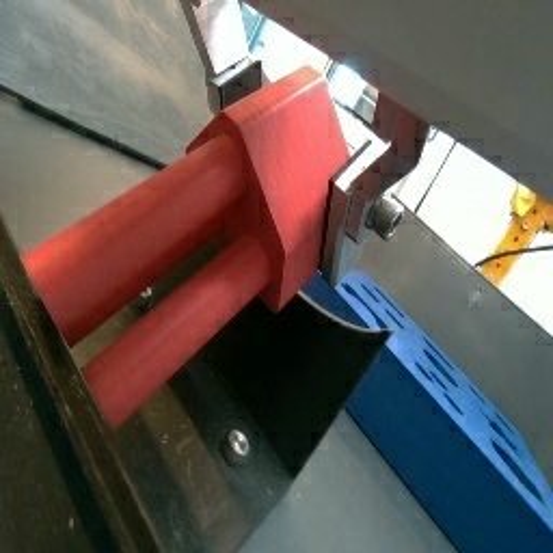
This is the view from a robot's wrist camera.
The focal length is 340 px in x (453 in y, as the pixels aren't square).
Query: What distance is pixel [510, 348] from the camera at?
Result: 0.476 m from the camera.
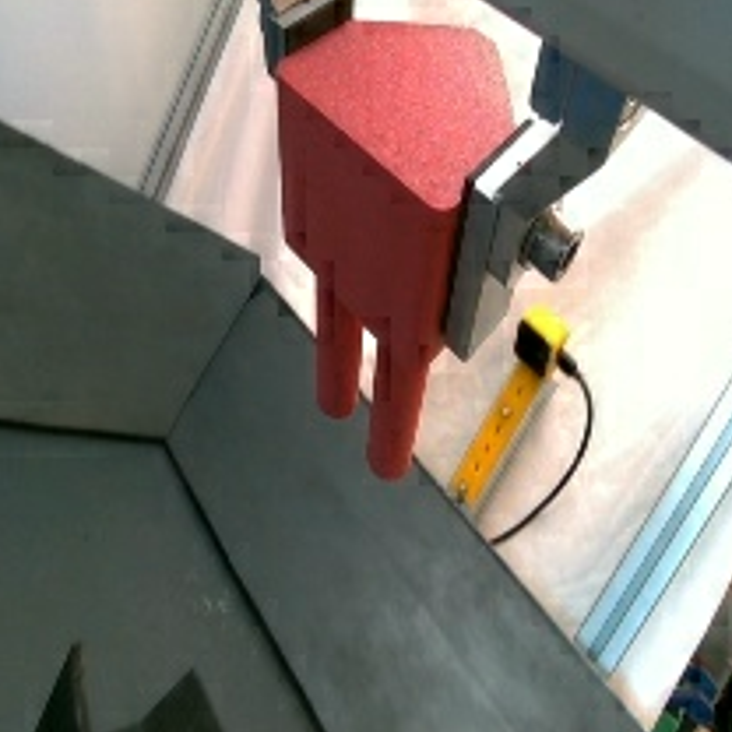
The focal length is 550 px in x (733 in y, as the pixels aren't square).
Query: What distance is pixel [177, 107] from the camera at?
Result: 0.989 m from the camera.
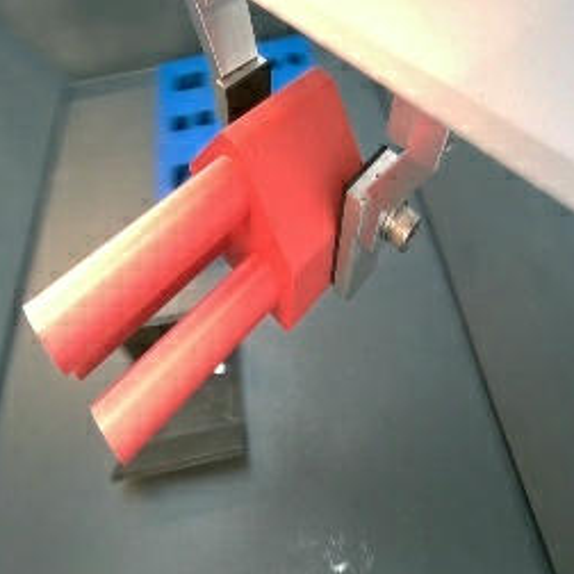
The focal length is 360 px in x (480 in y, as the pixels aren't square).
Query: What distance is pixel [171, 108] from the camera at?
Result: 0.488 m from the camera.
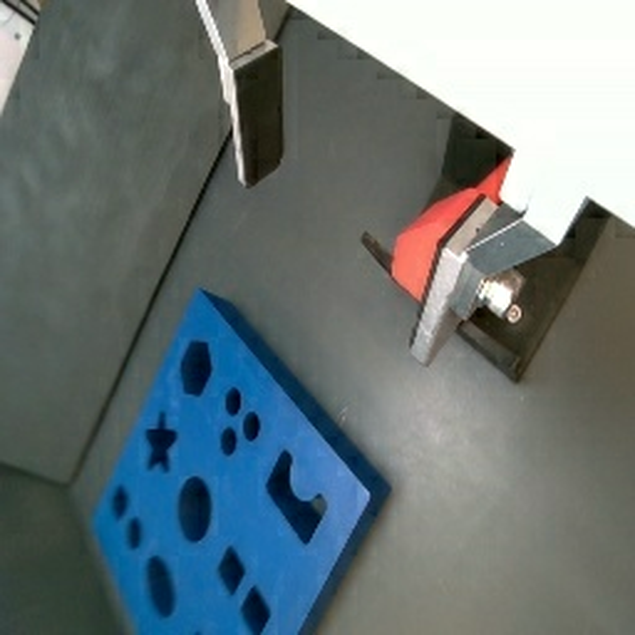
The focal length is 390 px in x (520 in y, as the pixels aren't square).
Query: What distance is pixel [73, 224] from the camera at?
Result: 0.451 m from the camera.
